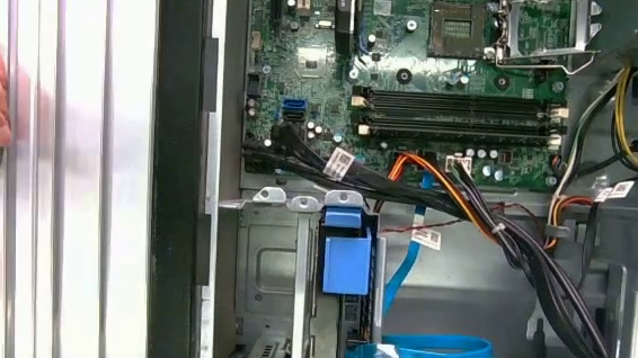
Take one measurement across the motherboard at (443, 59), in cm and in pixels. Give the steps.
Physical span ≈ 23.1 cm
Edges: (248, 49), (553, 65)
Span in pixels = √((553 − 248)² + (65 − 49)²) = 305 px
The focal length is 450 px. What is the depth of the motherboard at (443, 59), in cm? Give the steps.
Depth = focal length × physical span ÷ span in pixels = 450 × 23.1 ÷ 305 = 34.1 cm
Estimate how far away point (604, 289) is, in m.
0.352
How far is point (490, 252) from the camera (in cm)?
36.9
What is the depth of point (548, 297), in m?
0.254
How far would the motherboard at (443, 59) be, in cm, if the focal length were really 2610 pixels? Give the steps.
Depth = focal length × physical span ÷ span in pixels = 2610 × 23.1 ÷ 305 = 197.7 cm
